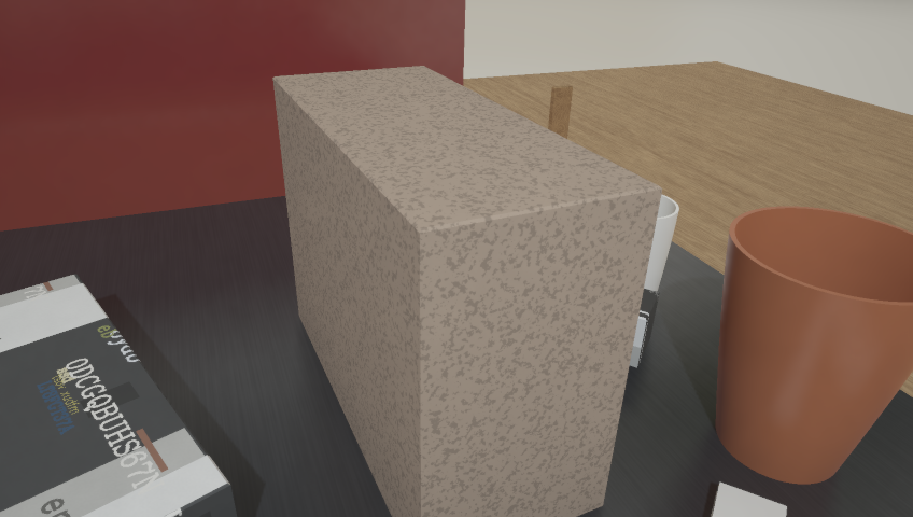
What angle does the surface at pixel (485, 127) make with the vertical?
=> 90 degrees
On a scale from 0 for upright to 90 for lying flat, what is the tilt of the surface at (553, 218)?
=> 0 degrees
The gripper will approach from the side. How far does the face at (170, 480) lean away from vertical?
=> 90 degrees
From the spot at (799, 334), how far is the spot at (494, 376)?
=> 11.3 cm
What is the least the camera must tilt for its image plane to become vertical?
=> 28 degrees
